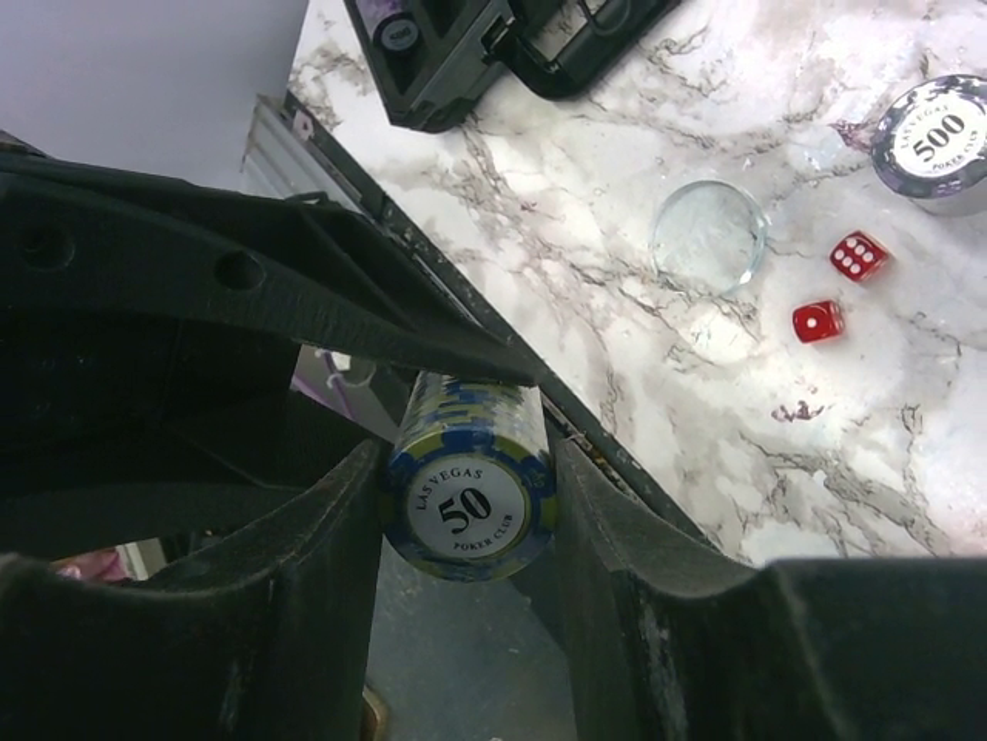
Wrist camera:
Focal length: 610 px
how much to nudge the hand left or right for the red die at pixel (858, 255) right: 16.8 cm
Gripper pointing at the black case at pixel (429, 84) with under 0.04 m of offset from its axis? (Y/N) N
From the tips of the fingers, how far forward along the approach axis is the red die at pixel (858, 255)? 13.2 cm
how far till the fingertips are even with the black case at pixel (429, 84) 32.3 cm
